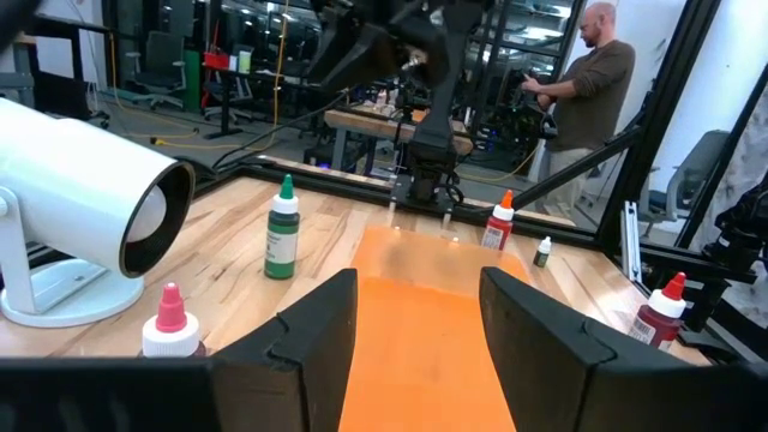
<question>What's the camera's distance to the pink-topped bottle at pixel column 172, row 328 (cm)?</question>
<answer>The pink-topped bottle at pixel column 172, row 328 has a depth from the camera of 20.6 cm.</answer>
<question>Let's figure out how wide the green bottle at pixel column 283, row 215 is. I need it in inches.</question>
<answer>From the image, the width of the green bottle at pixel column 283, row 215 is estimated at 1.3 in.</answer>
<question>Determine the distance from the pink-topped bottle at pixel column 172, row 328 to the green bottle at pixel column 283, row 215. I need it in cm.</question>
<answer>Straight-line distance, the pink-topped bottle at pixel column 172, row 328 to the green bottle at pixel column 283, row 215: 22.8 cm.</answer>
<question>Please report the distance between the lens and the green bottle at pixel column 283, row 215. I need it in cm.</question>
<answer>The camera is separated from the green bottle at pixel column 283, row 215 by 42.5 cm.</answer>
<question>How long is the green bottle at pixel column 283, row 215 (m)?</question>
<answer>The real-world length of the green bottle at pixel column 283, row 215 comes to approximately 0.120 m.</answer>
